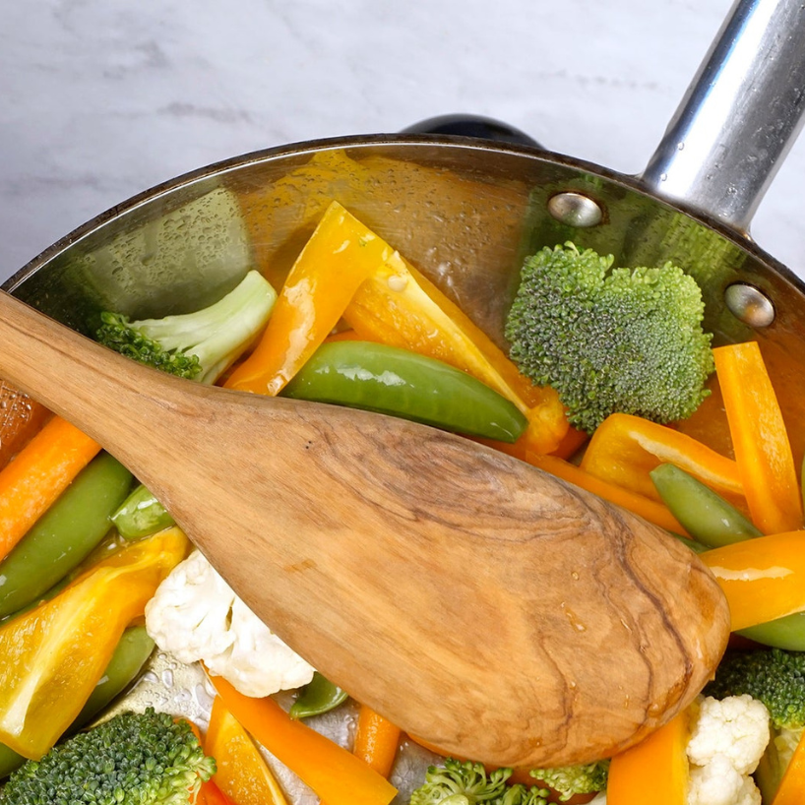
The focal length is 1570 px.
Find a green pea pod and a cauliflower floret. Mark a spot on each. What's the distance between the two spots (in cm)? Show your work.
Green pea pod: at (405, 389), depth ~ 39.0 cm
Cauliflower floret: at (709, 782), depth ~ 37.1 cm
Offset across the image ~ 11.8 cm
Depth offset = 39.0 - 37.1 = 1.9 cm
Total distance = sqrt(offset across the image**2 + depth offset**2) = sqrt(11.8**2 + 1.9**2) = 12.0 cm
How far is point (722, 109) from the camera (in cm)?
35.7
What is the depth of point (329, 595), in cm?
33.3
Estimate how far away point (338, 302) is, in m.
0.395
